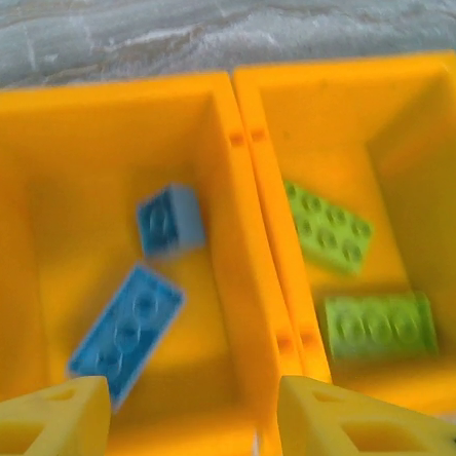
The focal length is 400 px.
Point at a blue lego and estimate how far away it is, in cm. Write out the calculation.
Position in the image: (126, 333)
Edge pixels: (99, 317), (151, 353)
Span in the image = sqrt((151 - 99)^2 + (353 - 317)^2) = 63 px
Actual span: about 3.2 cm
Distance from the camera = focal length * actual span / span in the image = 400 * 3.2 / 63 = 20.3 cm
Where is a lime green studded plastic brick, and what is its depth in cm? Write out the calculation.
Position in the image: (371, 328)
Edge pixels: (377, 297), (380, 357)
Span in the image = sqrt((380 - 377)^2 + (357 - 297)^2) = 60 px
Actual span: about 3.4 cm
Distance from the camera = focal length * actual span / span in the image = 400 * 3.4 / 60 = 22.7 cm
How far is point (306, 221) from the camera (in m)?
0.228
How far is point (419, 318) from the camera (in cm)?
23.0
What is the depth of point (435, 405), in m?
0.194
